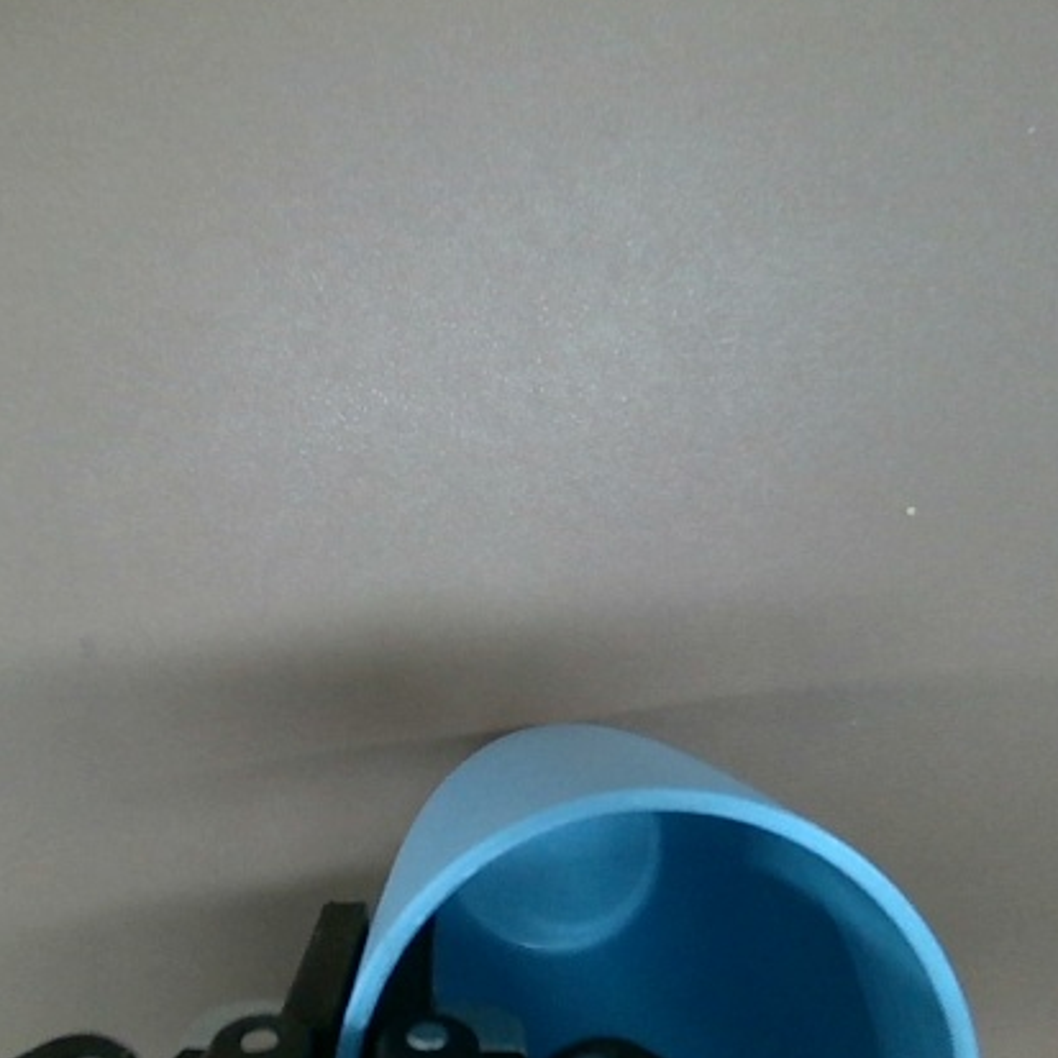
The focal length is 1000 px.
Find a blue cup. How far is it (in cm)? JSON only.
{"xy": [718, 946], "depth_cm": 18.5}
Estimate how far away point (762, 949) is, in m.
0.17
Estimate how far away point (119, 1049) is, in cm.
11.5
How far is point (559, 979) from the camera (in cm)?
19.8
